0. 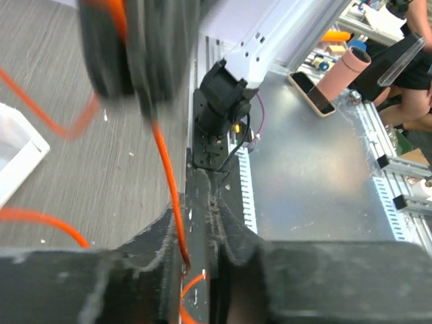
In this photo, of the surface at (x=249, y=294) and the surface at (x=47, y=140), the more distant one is the surface at (x=47, y=140).
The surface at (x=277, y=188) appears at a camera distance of 57.3 cm.
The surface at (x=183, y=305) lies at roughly 39.4 cm from the camera.
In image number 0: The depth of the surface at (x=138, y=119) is 53.2 cm.
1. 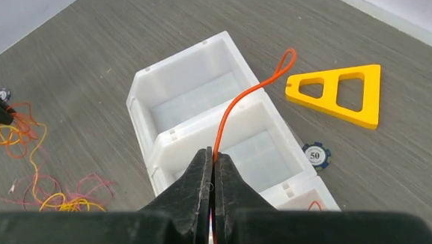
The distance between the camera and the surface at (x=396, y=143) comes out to 40.8 cm.
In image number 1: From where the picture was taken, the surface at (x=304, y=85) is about 47.3 cm away.
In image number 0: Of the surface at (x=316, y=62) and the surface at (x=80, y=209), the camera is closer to the surface at (x=80, y=209).
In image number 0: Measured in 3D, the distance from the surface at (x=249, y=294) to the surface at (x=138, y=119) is 51.7 cm.
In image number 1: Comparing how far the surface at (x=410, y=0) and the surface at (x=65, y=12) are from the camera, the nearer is the surface at (x=410, y=0).
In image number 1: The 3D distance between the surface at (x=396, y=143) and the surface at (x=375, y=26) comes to 20.2 cm.
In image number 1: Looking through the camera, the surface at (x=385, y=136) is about 41.5 cm away.
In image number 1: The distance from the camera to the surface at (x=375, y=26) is 50.3 cm.
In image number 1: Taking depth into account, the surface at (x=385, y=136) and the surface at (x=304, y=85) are 12.8 cm apart.
